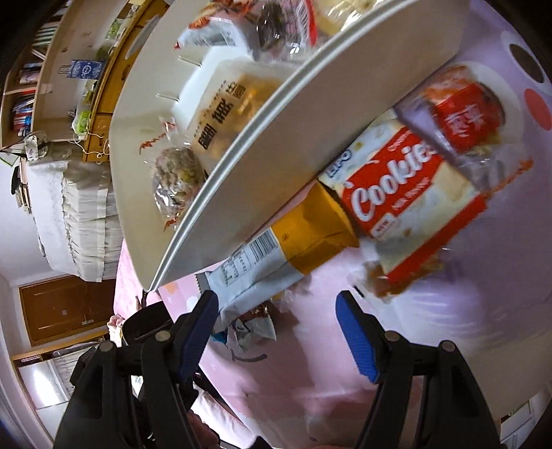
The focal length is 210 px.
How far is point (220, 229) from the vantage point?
11.7 centimetres

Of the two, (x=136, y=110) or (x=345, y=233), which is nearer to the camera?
(x=345, y=233)

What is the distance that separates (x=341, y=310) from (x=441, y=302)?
73mm

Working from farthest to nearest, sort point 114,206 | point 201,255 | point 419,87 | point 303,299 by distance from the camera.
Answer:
point 114,206 > point 303,299 > point 201,255 > point 419,87

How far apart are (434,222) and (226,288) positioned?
0.136 m

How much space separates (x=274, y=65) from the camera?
0.109 meters

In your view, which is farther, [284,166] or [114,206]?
[114,206]

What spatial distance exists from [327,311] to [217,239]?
96 millimetres

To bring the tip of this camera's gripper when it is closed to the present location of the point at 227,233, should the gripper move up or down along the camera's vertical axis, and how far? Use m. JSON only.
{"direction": "up", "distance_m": 0.039}

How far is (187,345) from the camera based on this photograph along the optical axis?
7.1cm

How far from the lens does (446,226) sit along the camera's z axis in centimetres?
7.9

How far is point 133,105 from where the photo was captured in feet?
0.624

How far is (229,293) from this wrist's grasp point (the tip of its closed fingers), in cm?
3.6

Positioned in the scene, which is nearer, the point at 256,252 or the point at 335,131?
the point at 335,131

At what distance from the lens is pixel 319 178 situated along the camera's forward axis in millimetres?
129

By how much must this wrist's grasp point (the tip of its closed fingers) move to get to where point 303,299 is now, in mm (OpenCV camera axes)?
(20, 13, 34)

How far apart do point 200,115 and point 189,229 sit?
0.107 m

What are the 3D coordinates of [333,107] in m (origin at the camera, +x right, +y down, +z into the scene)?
(0.023, -0.052, 0.071)

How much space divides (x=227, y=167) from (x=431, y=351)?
11.2 centimetres

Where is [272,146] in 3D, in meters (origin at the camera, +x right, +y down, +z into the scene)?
(-0.002, -0.035, 0.075)

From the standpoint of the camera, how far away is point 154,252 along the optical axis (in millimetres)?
165

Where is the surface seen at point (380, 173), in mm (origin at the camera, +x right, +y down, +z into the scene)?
(54, -33, 98)

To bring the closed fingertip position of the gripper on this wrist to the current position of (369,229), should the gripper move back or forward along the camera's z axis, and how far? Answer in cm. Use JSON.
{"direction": "back", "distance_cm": 2.8}

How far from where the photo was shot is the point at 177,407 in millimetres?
41

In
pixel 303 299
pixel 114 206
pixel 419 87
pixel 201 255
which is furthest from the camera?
pixel 114 206

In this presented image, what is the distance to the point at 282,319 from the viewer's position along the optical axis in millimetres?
179

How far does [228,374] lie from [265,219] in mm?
241
